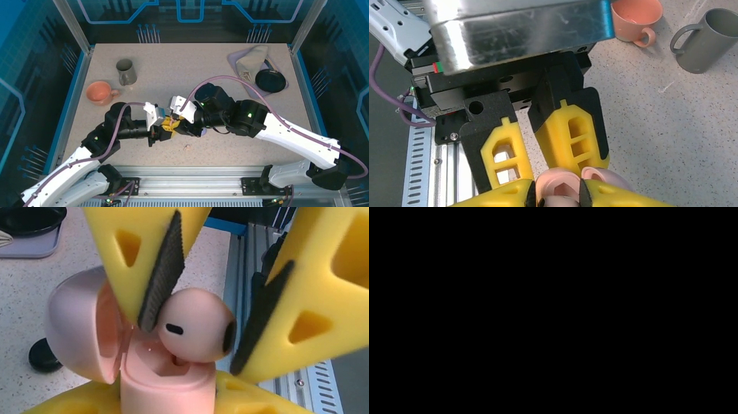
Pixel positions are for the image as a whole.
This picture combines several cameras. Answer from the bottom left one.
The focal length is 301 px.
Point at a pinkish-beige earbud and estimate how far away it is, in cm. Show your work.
Position in the image: (195, 325)
Endpoints: (160, 312), (234, 340)
Size in the image = sqrt((234 - 160)**2 + (340 - 312)**2) = 79 px
Physical size ~ 1.6 cm
Distance from the camera = focal length * physical size / size in the image = 301 * 1.6 / 79 = 6.1 cm
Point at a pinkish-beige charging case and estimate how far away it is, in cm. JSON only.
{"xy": [164, 396], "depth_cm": 5.3}
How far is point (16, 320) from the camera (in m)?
0.43
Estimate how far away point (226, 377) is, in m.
0.08
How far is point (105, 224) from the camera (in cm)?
5.2
